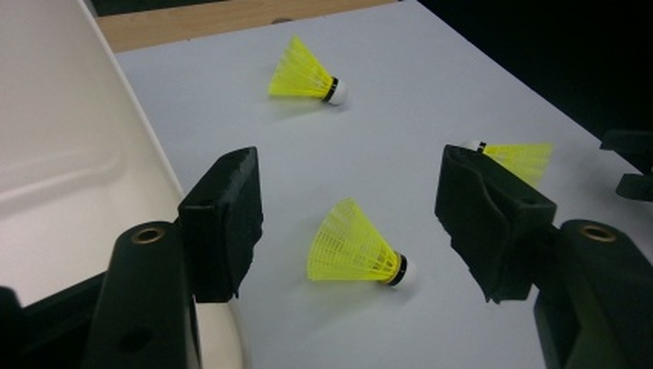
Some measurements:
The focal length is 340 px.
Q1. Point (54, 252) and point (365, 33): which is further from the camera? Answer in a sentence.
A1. My answer is point (365, 33).

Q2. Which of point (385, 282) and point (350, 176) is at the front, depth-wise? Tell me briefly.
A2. Point (385, 282), by the look of it.

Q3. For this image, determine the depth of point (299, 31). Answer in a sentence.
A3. It's about 44.2cm away.

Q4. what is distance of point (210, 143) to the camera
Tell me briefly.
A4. About 30.6cm from the camera.

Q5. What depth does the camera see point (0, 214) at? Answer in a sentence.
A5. It's 22.8cm away.

